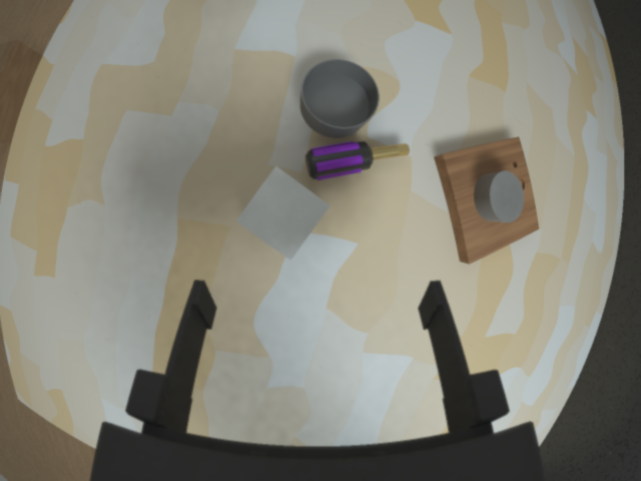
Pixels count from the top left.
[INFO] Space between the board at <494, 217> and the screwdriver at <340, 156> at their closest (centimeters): 3.0
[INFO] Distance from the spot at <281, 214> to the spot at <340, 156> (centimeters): 6.0
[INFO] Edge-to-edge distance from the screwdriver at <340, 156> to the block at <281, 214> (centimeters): 1.2
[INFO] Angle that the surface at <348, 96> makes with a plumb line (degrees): 90
